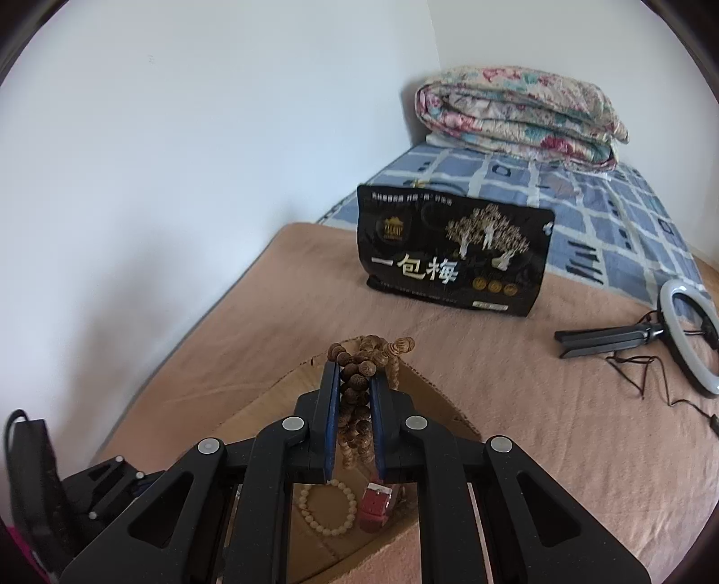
Which sits further from the lens, the spot at (506, 400) or the spot at (273, 112)?
Answer: the spot at (273, 112)
Need the farther of the spot at (436, 296) and the spot at (530, 195) from the camera.
Answer: the spot at (530, 195)
Between the spot at (436, 296) and the spot at (568, 425), how far is it? I need it in mm. No need to be exact.
Answer: ~234 mm
Measure the straight-line distance from the spot at (530, 195) to the spot at (570, 179). I need it in mm. No need to be exact.
Answer: ~251 mm
